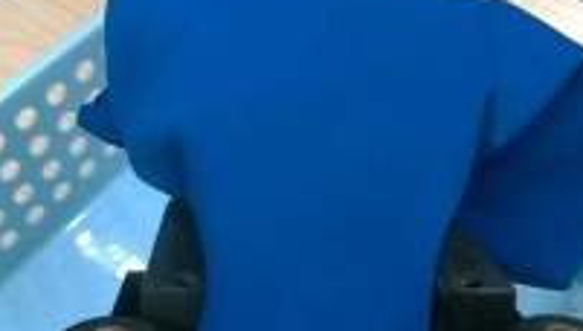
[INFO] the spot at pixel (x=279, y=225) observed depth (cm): 7.2
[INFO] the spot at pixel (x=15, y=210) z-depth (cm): 24.2
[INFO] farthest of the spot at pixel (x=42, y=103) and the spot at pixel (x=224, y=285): spot at pixel (x=42, y=103)
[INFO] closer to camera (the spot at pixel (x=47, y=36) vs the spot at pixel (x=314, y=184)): spot at pixel (x=314, y=184)
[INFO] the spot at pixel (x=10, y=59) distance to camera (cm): 33.3
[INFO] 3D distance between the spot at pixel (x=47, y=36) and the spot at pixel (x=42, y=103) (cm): 13.4
